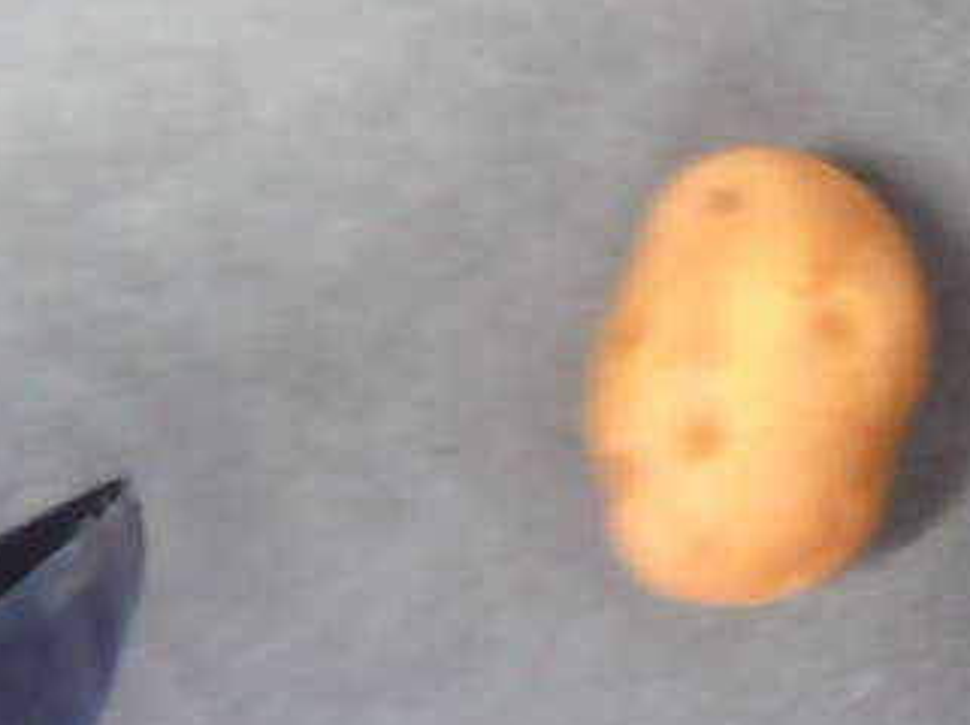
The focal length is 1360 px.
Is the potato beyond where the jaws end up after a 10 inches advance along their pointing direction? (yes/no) No
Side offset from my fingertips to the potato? 1.0 inches to the right
